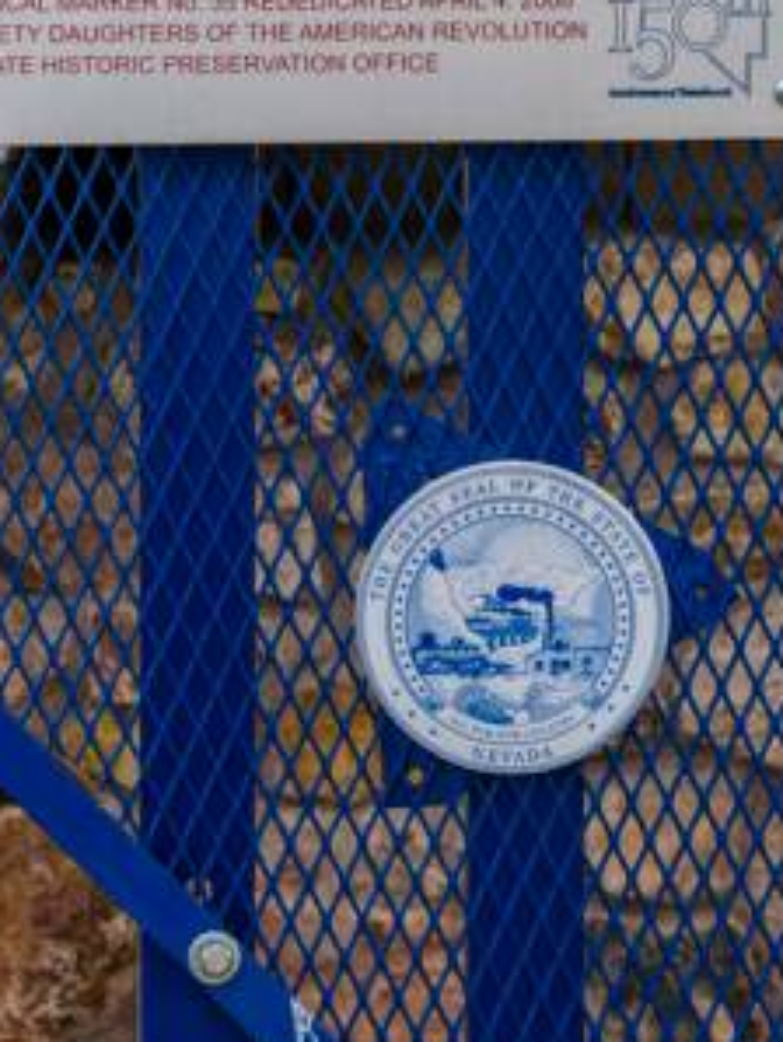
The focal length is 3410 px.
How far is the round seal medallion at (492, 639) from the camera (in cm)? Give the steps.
Edges: (352, 619), (672, 619)
Actual span ≈ 27.5 cm
Span in pixels = 672 - 352 = 320 px
Depth = focal length * actual span / span in pixels = 3410 * 27.5 / 320 = 293.0 cm
